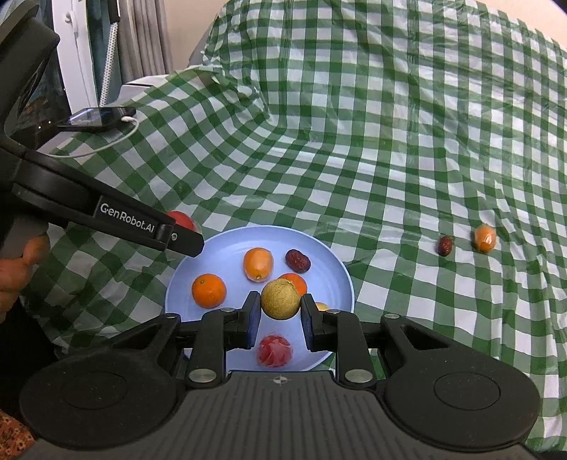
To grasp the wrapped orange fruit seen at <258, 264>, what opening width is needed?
1.4 inches

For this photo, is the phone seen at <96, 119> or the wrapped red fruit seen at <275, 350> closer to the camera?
the wrapped red fruit

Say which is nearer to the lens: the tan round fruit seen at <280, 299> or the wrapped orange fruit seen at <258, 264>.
the tan round fruit

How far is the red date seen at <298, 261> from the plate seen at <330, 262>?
1.5 inches

